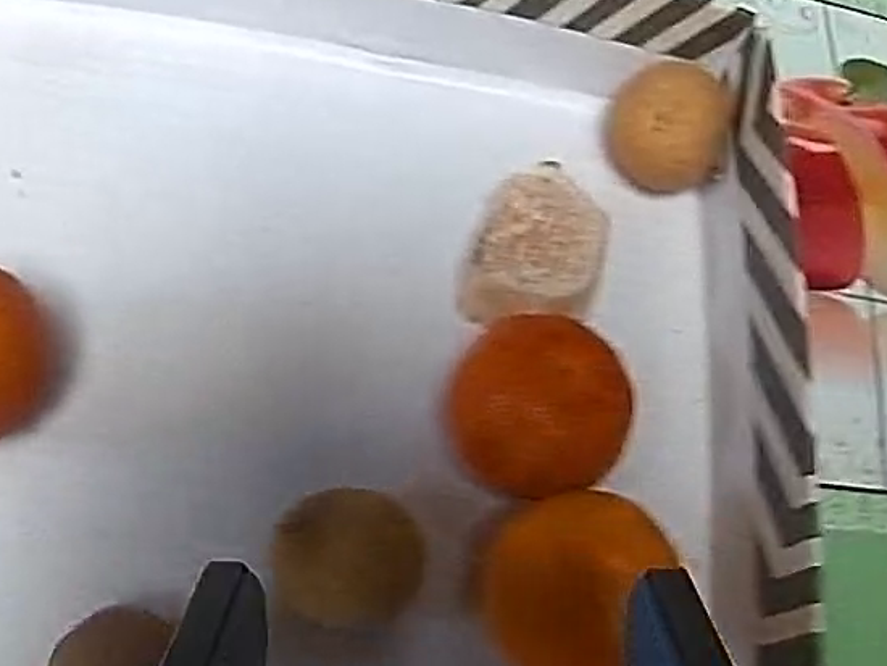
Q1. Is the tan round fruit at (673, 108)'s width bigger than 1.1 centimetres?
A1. yep

